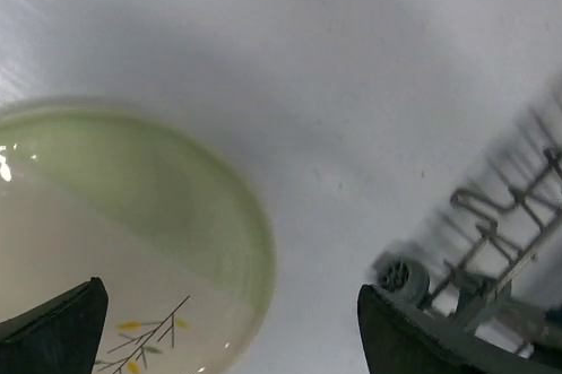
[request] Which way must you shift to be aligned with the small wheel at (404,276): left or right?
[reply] Right
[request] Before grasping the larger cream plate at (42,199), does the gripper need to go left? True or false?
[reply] True
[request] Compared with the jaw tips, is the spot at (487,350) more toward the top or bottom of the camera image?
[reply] Bottom
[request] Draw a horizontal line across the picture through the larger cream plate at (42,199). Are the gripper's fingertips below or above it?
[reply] Below
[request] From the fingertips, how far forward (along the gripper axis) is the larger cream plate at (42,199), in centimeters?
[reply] Around 7.0 centimeters
